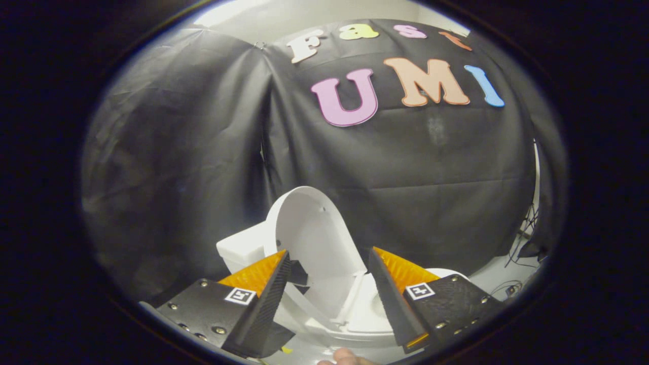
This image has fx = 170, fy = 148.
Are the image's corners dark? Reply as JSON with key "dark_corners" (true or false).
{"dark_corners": true}
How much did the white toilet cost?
I can't tell its price from the photo.
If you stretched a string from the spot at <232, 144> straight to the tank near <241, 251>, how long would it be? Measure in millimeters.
524
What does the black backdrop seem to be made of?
It seems to be made of fabric or a similar flexible sheet.
